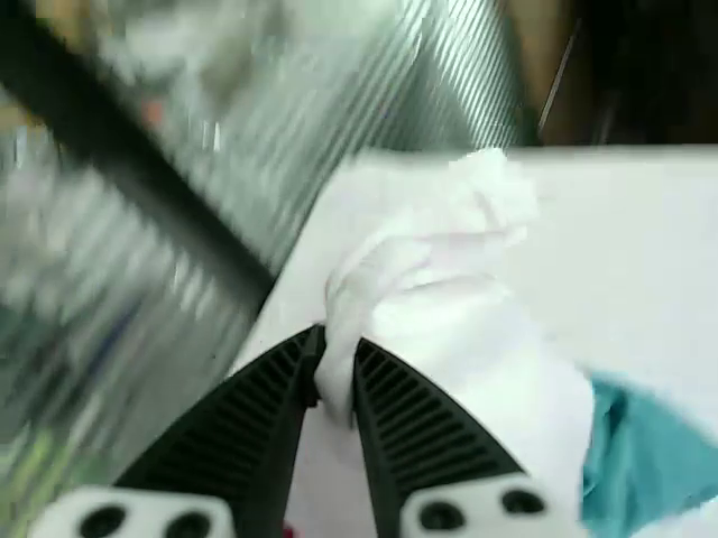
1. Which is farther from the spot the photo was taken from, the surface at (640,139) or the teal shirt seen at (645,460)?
The surface at (640,139)
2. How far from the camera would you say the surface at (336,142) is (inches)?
Roughly 28.4 in
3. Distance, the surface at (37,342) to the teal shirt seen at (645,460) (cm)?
Roughly 52.2 cm
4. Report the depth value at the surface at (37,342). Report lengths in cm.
Roughly 49.5 cm
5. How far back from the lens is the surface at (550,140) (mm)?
Roughly 1236 mm
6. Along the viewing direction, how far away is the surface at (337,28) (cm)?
Roughly 69.3 cm
